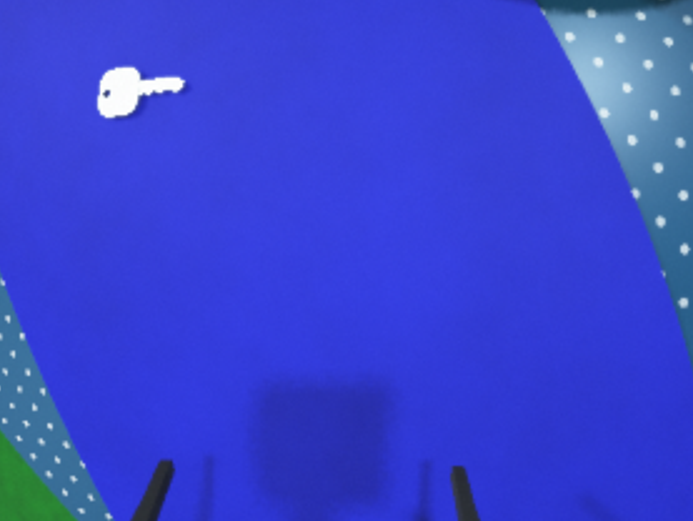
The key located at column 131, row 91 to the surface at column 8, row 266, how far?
approx. 98 millimetres
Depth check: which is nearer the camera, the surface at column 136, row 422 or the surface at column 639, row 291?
the surface at column 639, row 291
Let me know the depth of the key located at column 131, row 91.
approx. 187 millimetres
